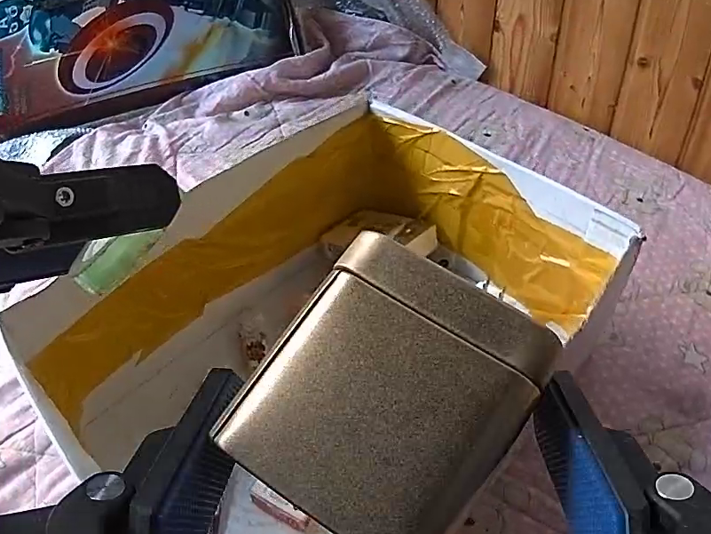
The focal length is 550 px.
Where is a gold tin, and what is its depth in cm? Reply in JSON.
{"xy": [401, 380], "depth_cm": 9.0}
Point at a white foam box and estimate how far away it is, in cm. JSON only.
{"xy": [111, 361], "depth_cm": 31.8}
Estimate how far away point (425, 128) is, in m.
0.380
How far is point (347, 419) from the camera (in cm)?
8.7
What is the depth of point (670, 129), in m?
0.554
